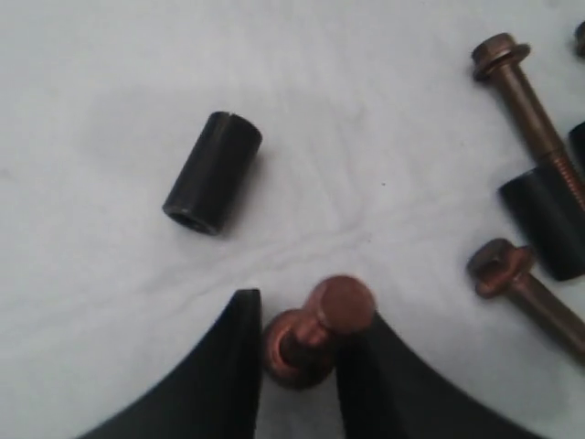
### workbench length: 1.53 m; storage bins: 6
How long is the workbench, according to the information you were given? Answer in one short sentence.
The workbench is 1.53 m long.

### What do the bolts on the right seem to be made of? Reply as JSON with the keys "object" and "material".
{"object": "bolts", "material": "metal"}

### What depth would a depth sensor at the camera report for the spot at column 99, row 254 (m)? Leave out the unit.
0.13

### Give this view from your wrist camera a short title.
Bolts and Cylinders on a Pale Surface

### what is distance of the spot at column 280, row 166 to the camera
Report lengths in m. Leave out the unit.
0.15

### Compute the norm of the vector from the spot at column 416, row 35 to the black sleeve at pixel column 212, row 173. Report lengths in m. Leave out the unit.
0.10

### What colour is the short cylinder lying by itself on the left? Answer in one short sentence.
The cylinder on the left is black.

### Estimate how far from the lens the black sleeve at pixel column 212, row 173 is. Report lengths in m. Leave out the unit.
0.13

